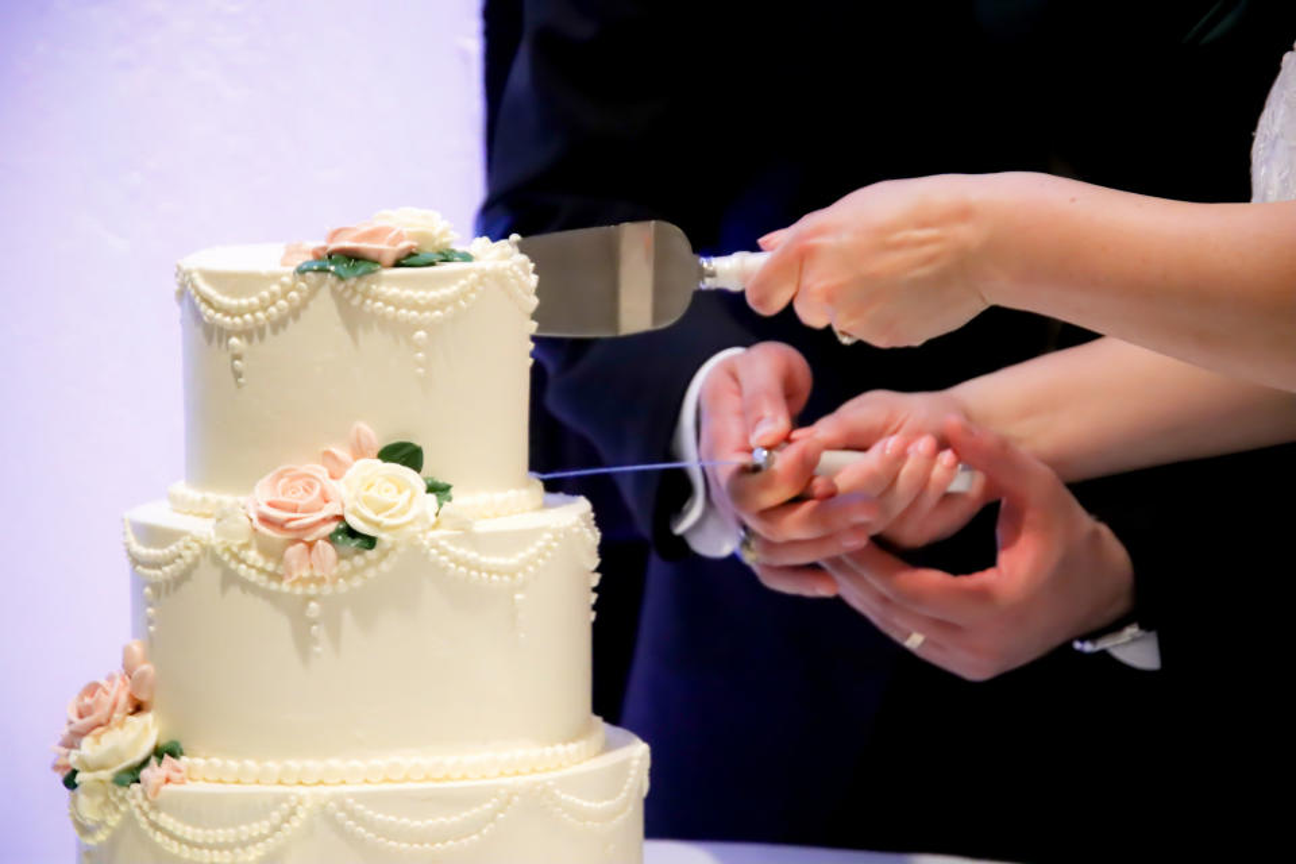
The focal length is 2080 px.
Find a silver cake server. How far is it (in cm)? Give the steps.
Position in the image: (624, 278)
Endpoints: (537, 286), (767, 257)
Apparent span = √((767 − 537)² + (286 − 257)²) = 232 px
True span ≈ 11.1 cm
Distance from the camera = focal length × true span ÷ apparent span = 2080 × 11.1 ÷ 232 = 99.5 cm
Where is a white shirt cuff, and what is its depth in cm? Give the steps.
Position in the image: (701, 508)
Endpoints: (695, 373), (706, 556)
Apparent span = √((706 − 695)² + (556 − 373)²) = 183 px
True span ≈ 10.4 cm
Distance from the camera = focal length × true span ÷ apparent span = 2080 × 10.4 ÷ 183 = 118.2 cm
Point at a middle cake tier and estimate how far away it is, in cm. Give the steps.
Position in the image: (373, 650)
Endpoints: (150, 650), (587, 650)
Apparent span = 587 − 150 = 437 px
True span ≈ 18.3 cm
Distance from the camera = focal length × true span ÷ apparent span = 2080 × 18.3 ÷ 437 = 87.1 cm
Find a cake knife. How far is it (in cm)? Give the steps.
Position in the image: (755, 463)
Endpoints: (532, 475), (974, 471)
Apparent span = √((974 − 532)² + (475 − 471)²) = 442 px
True span ≈ 22.9 cm
Distance from the camera = focal length × true span ÷ apparent span = 2080 × 22.9 ÷ 442 = 107.8 cm
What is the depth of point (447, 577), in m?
0.870
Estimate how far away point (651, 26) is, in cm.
122.0
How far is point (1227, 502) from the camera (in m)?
1.111
